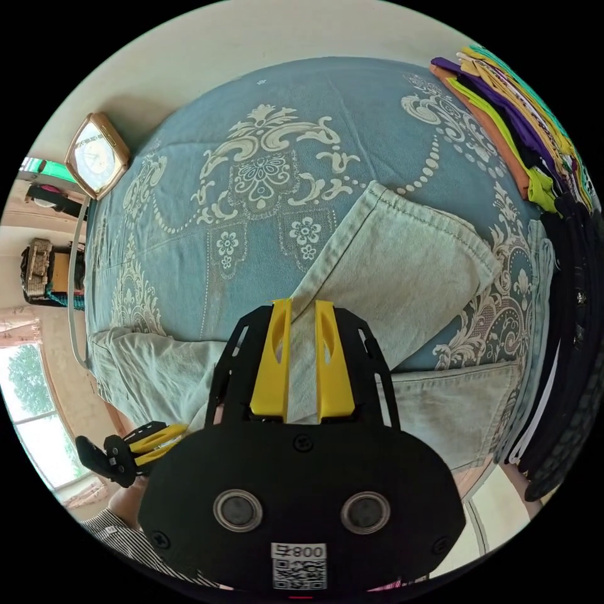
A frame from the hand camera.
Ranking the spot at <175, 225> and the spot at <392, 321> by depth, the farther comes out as the spot at <175, 225>.
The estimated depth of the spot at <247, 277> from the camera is 8.5 inches.
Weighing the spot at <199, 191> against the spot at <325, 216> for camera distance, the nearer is the spot at <325, 216>.
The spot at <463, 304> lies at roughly 6.3 inches from the camera.
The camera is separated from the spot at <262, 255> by 8.3 inches.
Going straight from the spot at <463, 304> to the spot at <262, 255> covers 10.0 inches.
